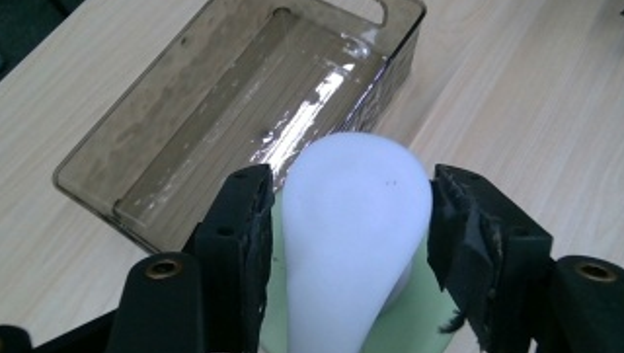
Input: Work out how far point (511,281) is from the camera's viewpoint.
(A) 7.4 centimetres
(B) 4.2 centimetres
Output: (A) 7.4 centimetres
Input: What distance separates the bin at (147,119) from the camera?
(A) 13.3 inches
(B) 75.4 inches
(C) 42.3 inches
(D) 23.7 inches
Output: (A) 13.3 inches
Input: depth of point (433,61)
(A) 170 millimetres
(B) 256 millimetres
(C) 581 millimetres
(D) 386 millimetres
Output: (D) 386 millimetres
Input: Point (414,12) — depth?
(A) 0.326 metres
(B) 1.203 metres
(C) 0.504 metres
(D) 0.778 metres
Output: (A) 0.326 metres
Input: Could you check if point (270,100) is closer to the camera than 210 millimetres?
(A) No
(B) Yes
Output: (A) No
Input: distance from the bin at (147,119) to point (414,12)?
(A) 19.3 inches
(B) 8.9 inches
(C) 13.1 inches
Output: (B) 8.9 inches
